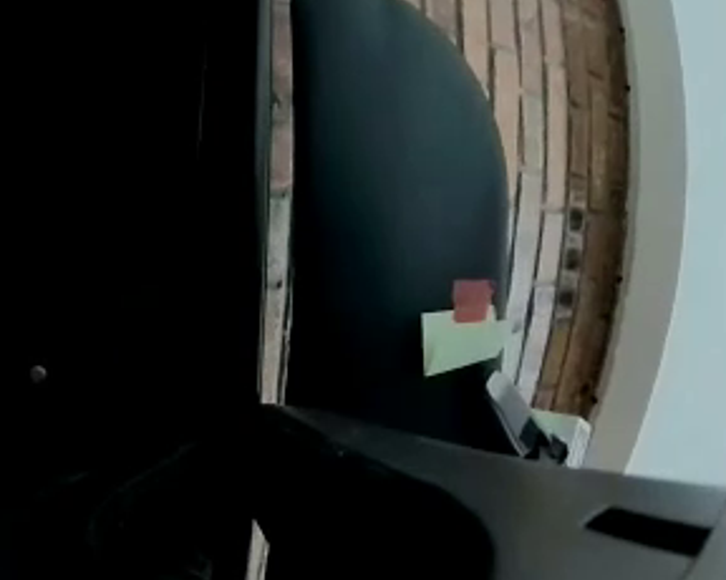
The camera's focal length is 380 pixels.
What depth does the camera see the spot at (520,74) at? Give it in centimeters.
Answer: 53.8 cm
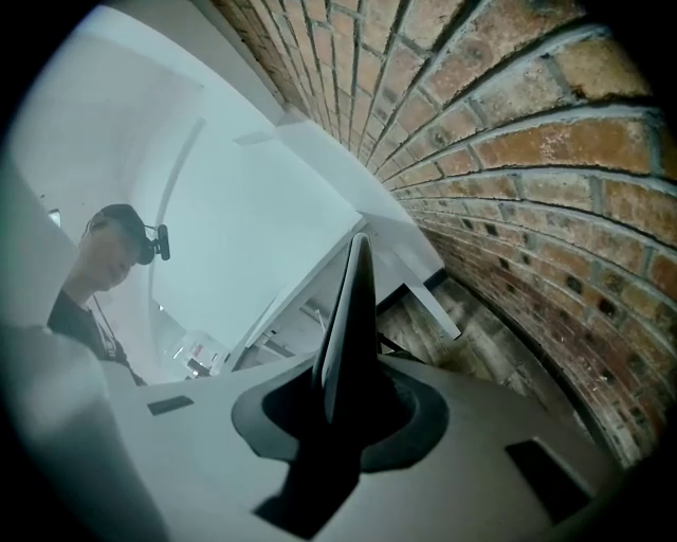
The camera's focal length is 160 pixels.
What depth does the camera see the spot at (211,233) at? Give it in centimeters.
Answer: 100.4 cm
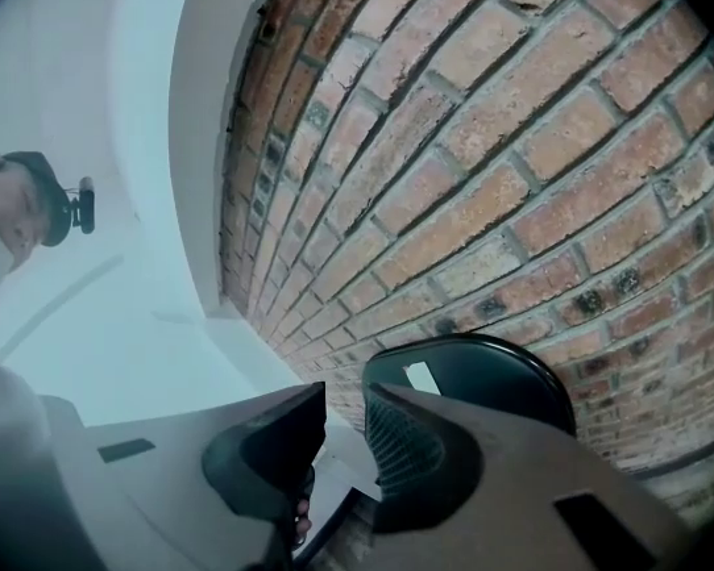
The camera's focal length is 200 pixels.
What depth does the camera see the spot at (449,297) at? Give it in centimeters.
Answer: 26.0 cm
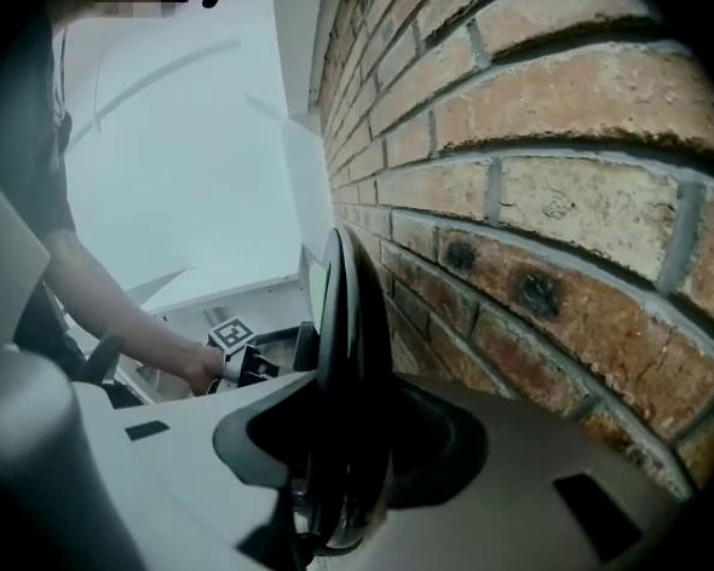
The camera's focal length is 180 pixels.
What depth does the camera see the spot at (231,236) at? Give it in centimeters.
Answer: 89.6 cm
